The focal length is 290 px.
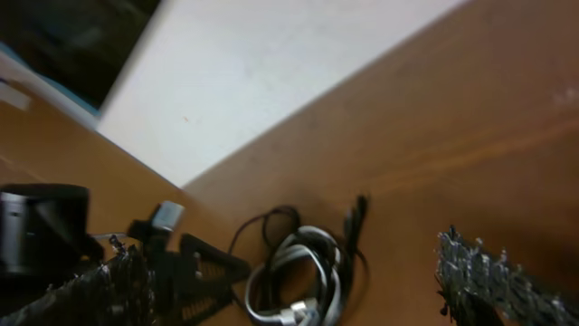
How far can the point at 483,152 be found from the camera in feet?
0.86

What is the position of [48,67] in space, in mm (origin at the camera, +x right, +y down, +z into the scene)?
(-703, -278, 856)

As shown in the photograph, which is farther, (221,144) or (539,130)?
(221,144)

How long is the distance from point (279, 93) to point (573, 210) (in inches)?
22.70

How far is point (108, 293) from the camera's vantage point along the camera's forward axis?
0.07 m

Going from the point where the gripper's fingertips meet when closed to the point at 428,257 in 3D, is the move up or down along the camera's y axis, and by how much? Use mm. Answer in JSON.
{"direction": "down", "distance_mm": 44}

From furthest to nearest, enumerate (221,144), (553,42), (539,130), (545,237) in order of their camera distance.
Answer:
(221,144)
(553,42)
(539,130)
(545,237)

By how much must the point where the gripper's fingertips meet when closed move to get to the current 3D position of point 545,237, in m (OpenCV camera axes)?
(0.170, 0.015, 0.096)

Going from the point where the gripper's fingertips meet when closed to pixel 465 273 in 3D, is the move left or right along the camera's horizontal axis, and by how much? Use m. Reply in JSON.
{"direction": "right", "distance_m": 0.049}

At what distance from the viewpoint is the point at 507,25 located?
0.34 m

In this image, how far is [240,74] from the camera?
2.244ft

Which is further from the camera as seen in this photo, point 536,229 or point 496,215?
point 496,215

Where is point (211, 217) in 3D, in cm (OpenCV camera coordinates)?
(-17.0, 12.6, 66.2)

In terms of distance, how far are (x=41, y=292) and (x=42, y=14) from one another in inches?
32.74

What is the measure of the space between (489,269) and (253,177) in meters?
0.57

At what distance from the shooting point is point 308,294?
12.24 inches

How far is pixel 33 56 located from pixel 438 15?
1048 mm

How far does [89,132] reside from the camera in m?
0.94

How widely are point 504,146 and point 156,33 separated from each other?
69.7 cm

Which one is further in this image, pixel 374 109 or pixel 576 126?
pixel 374 109

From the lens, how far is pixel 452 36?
0.41 meters

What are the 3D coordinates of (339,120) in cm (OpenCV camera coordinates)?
(9.0, -7.0, 50.2)

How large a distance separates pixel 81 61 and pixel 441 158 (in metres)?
0.94

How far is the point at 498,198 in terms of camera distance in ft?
0.75

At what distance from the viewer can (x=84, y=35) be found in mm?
757

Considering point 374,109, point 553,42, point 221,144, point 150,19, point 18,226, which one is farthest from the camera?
point 221,144

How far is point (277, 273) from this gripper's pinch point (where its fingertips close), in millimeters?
287
